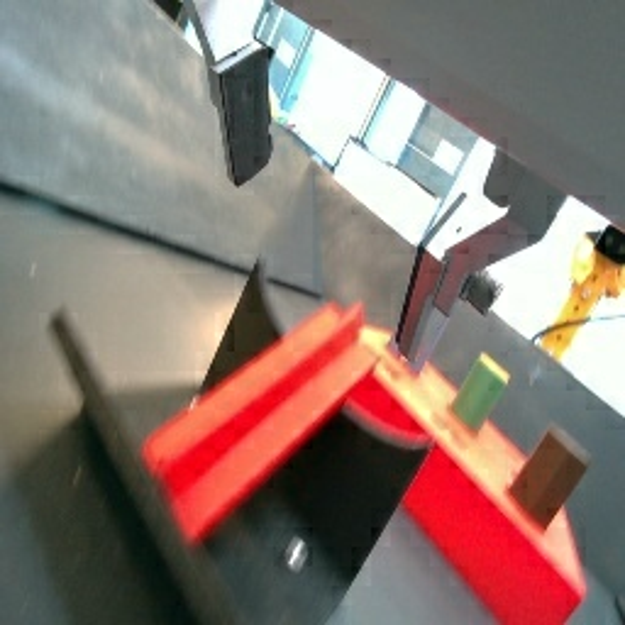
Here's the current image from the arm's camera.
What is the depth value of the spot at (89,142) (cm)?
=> The camera is 32 cm from the spot at (89,142).
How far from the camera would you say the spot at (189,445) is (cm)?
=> Close to 13 cm.
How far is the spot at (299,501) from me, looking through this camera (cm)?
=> I'd say 20 cm.
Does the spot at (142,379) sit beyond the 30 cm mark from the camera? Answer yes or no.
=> No
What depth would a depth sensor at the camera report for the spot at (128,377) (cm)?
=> 21 cm or so.
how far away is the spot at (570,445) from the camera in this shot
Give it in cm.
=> About 27 cm from the camera.
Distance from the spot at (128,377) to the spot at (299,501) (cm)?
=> Approximately 10 cm.
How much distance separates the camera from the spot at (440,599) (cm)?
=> Roughly 24 cm from the viewpoint.
